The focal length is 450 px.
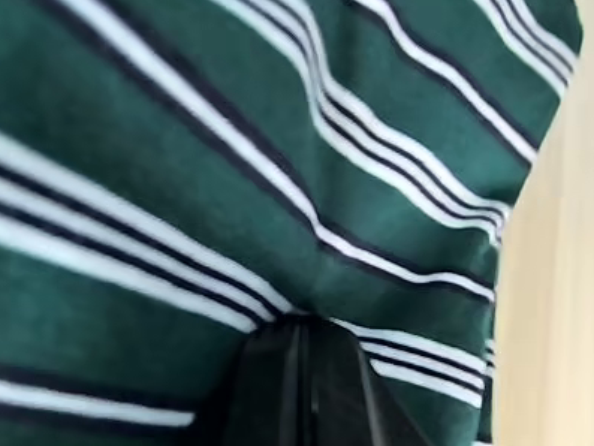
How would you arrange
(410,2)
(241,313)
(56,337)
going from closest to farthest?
(56,337) → (241,313) → (410,2)

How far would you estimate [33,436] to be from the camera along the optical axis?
56 millimetres

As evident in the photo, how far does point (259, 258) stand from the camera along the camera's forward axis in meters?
0.080

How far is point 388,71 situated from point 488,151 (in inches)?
1.53

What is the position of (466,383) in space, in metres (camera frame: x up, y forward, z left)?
(-0.038, 0.107, -0.040)

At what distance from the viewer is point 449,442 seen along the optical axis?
102mm

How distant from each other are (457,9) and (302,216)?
0.068 metres

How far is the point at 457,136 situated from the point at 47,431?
0.351 ft

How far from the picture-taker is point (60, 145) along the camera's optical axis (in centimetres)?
6.0

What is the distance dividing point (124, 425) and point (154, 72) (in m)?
0.053

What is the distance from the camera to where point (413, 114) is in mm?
109

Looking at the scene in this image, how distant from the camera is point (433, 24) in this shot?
0.373 feet

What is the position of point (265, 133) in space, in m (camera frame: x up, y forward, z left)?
(0.015, 0.079, 0.005)

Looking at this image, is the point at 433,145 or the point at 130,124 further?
the point at 433,145

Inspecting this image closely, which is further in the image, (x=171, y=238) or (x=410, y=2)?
(x=410, y=2)

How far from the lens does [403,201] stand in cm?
10.7

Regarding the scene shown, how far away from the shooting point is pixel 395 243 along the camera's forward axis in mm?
105
